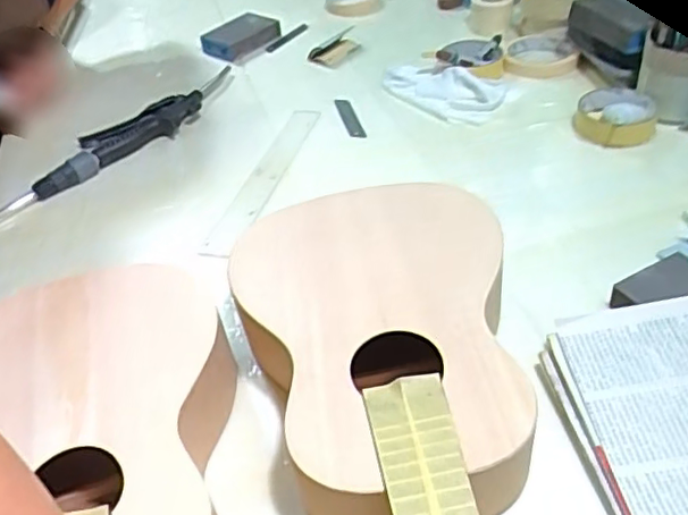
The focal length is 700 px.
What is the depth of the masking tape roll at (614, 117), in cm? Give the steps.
Edge pixels: (572, 118), (657, 118)
Actual size ≈ 8.7 cm
Apparent size = 657 - 572 = 85 px
Distance = focal length × actual size / apparent size = 700 × 8.7 / 85 = 71.6 cm
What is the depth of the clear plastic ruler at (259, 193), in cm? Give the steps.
Edge pixels: (313, 110), (211, 256)
Actual size ≈ 18.3 cm
Apparent size = √((313 - 211)² + (256 - 110)²) = 178 px
Distance = focal length × actual size / apparent size = 700 × 18.3 / 178 = 72.0 cm
